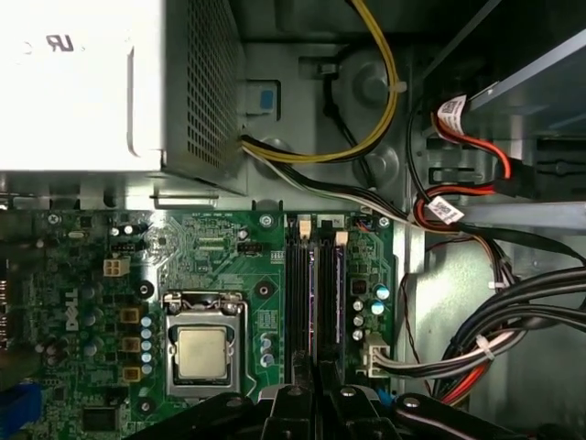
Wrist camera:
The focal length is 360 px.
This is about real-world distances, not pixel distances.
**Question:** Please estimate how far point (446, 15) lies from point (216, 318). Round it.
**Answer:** 21 cm

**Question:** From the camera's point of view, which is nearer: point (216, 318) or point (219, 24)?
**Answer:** point (219, 24)

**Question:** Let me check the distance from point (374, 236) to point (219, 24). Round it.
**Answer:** 14 cm

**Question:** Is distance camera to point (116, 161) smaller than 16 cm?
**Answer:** yes

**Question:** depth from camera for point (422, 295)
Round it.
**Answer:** 24 cm

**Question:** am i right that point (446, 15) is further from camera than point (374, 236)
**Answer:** no

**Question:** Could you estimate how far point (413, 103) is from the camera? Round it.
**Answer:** 23 cm

